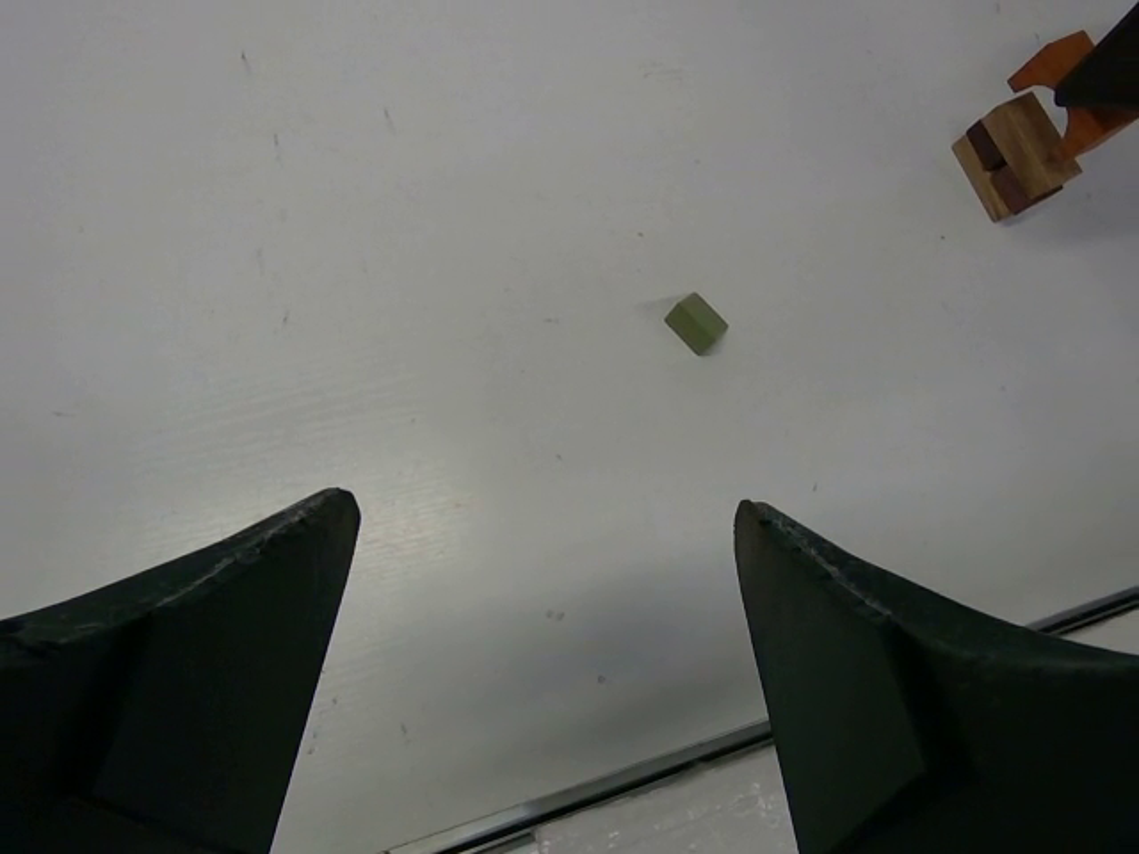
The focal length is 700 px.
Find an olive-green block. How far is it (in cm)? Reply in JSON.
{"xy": [696, 322], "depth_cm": 39.8}
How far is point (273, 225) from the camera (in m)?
0.378
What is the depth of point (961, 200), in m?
0.453
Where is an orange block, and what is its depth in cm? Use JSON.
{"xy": [1047, 64], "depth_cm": 38.8}
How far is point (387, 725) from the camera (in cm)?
33.9
